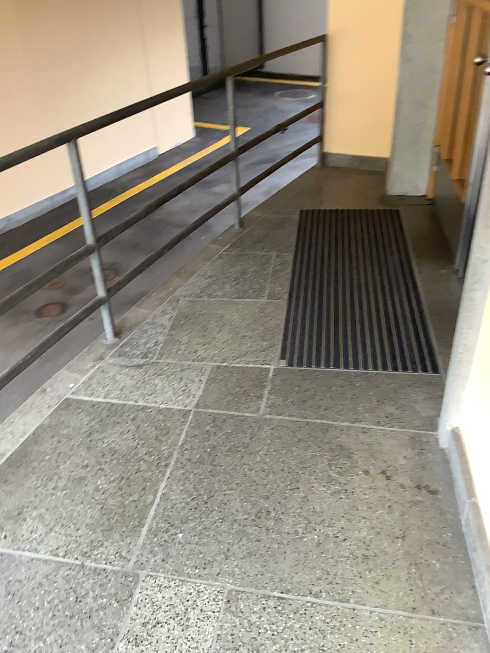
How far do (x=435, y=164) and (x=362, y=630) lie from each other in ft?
9.79

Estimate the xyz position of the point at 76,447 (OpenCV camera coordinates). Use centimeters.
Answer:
(-60, 43, 205)

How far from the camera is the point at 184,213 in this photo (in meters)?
3.04

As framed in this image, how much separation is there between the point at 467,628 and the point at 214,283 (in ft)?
6.59

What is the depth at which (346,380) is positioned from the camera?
230 centimetres

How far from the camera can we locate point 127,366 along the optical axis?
96.9 inches

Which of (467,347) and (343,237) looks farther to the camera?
(343,237)

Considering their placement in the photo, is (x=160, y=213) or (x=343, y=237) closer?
(x=160, y=213)

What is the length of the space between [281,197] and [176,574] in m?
2.91

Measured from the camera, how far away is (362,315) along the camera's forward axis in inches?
106

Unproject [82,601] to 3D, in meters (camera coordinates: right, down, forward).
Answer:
(-0.44, 0.74, 1.55)

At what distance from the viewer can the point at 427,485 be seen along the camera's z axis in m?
1.83

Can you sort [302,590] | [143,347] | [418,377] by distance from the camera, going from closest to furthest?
[302,590] → [418,377] → [143,347]

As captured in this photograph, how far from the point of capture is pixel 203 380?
2352 millimetres

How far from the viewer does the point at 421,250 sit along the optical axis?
3271 millimetres

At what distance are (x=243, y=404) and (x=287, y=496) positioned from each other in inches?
18.7

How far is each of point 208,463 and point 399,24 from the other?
9.84 feet

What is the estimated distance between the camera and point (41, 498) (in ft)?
6.10

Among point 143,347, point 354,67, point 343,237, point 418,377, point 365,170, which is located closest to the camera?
point 418,377

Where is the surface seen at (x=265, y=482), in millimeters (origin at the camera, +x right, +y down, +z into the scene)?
(66, 510, 1880)

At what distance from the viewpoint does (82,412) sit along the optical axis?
2222mm

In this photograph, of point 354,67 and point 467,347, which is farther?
point 354,67

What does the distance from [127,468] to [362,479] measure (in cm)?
79
